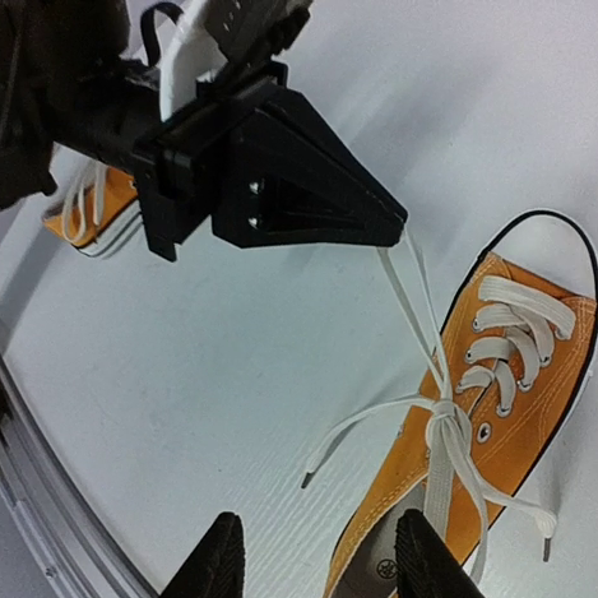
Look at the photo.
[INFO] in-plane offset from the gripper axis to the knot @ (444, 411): right 48 mm; down 27 mm
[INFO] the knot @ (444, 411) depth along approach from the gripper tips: 73 mm
